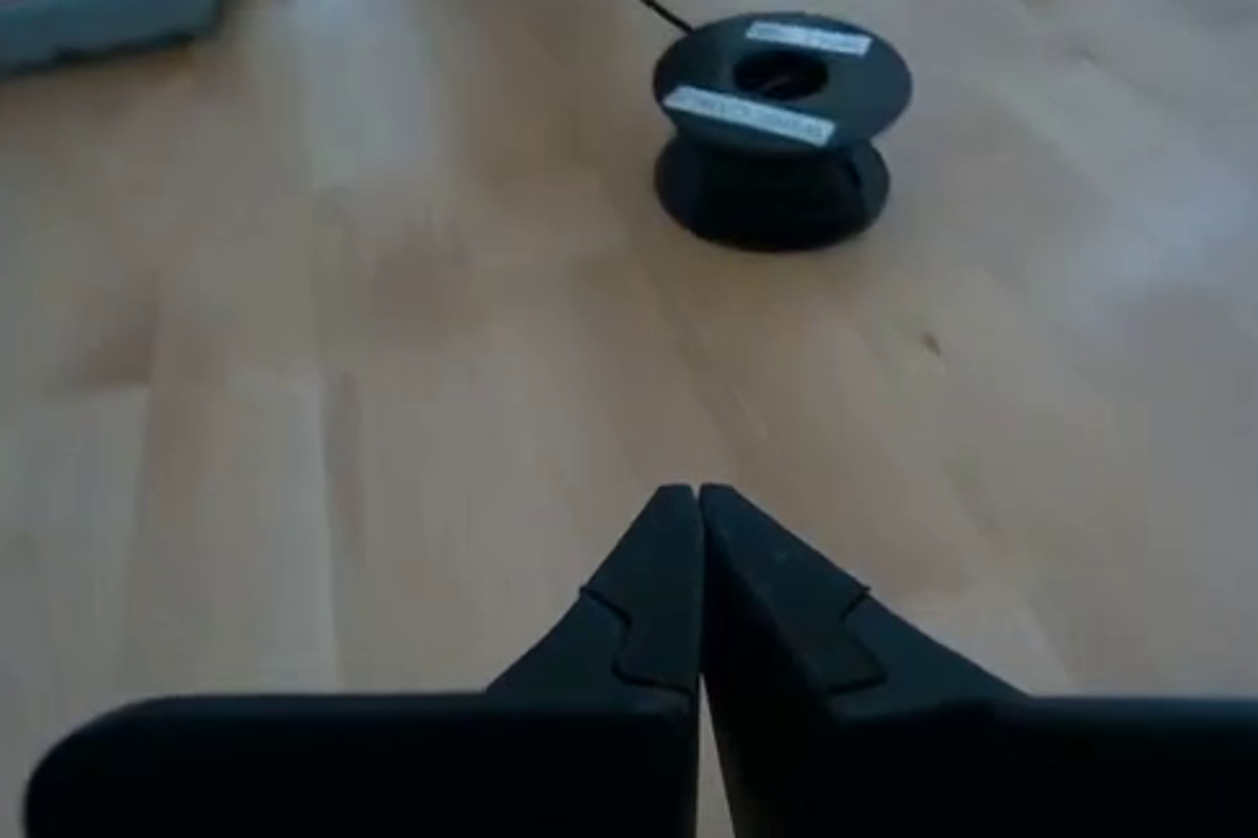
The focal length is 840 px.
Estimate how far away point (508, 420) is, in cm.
19.9
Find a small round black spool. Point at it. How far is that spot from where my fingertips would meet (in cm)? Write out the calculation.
Where the fingertips would meet: at (695, 517), depth ≈ 10.9 cm
Small round black spool: at (772, 182), depth ≈ 21.8 cm
Forward = object depth - fingertip depth = 21.8 - 10.9 = 10.9 cm
Right of the fingertips ≈ 3.1 cm
Down from the fingertips ≈ -6.8 cm
Total distance = √(forward² + right² + down²) = √(10.9² + 3.1² + (-6.8)²) = 13.2 cm
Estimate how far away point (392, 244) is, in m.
0.24
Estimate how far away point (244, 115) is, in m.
0.29
